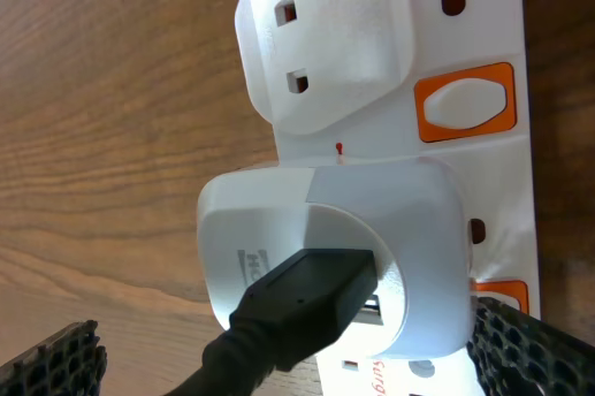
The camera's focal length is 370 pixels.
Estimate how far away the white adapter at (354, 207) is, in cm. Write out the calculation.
Physical size ≈ 8.1 cm
Opposite edges: (199, 207), (532, 207)
Size in pixels = 532 − 199 = 333 px
Distance = focal length × physical size ÷ size in pixels = 370 × 8.1 ÷ 333 = 9.0 cm
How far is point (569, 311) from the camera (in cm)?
10.7
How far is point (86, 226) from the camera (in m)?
0.230
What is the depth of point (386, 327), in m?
0.074
